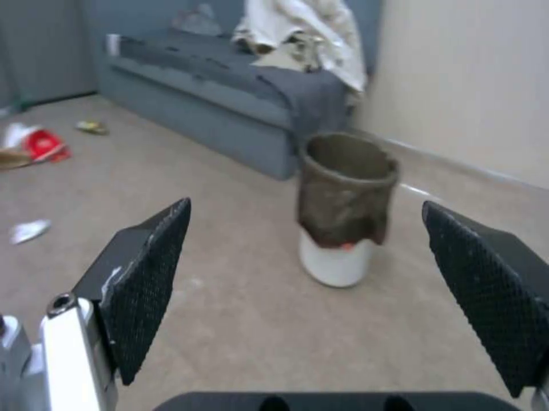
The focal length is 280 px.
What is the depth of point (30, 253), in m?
0.711
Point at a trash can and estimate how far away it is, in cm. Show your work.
Position in the image: (340, 232)
Opposite edges: (297, 207), (388, 212)
Size in the image = √((388 − 297)² + (212 − 207)²) = 91 px
Actual size ≈ 21.6 cm
Depth = focal length × actual size ÷ size in the image = 280 × 21.6 ÷ 91 = 66.5 cm
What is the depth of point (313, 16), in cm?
124.1
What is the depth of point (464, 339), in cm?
63.5
